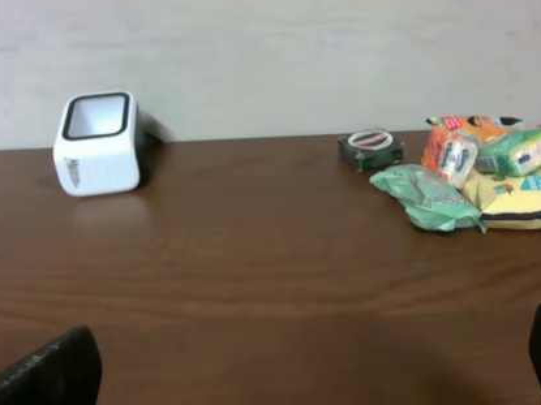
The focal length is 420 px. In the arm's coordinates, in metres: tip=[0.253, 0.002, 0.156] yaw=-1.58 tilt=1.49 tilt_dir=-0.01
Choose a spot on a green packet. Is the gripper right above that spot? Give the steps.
Green packet: at (441, 210)
Going straight down, the gripper lands: below the picture
Offset right in the picture ≈ 0.122 m
Offset up in the picture ≈ 0.271 m
Picture right, in the arm's axes = (cos(yaw), sin(yaw)) = (cos(-1.58), sin(-1.58)) = (-0.009, -1.000)
Picture up, in the arm's axes = (-sin(yaw), cos(yaw)) = (1.000, -0.009)
Move = offset right × picture right + offset up × picture up = 0.122 × (-0.009, -1.000) + 0.271 × (1.000, -0.009) = (0.270, -0.124) m
Goal = tip + move = (0.253, 0.002) + (0.270, -0.124) = (0.523, -0.122) m
Length of the move = √(0.270² + (-0.124)²) = 0.297 m
Lined up (within 0.02 m)? 0.297 ≥ 0.02, so no
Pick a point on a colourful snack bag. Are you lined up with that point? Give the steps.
Colourful snack bag: at (450, 155)
Going straight down, the gripper lands: below the picture
Offset right in the picture ≈ 0.146 m
Offset up in the picture ≈ 0.335 m
Picture right, in the arm's axes = (cos(yaw), sin(yaw)) = (cos(-1.58), sin(-1.58)) = (-0.009, -1.000)
Picture up, in the arm's axes = (-sin(yaw), cos(yaw)) = (1.000, -0.009)
Move = offset right × picture right + offset up × picture up = 0.146 × (-0.009, -1.000) + 0.335 × (1.000, -0.009) = (0.334, -0.149) m
Goal = tip + move = (0.253, 0.002) + (0.334, -0.149) = (0.587, -0.147) m
Length of the move = √(0.334² + (-0.149)²) = 0.366 m
Lined up (within 0.02 m)? 0.366 ≥ 0.02, so no
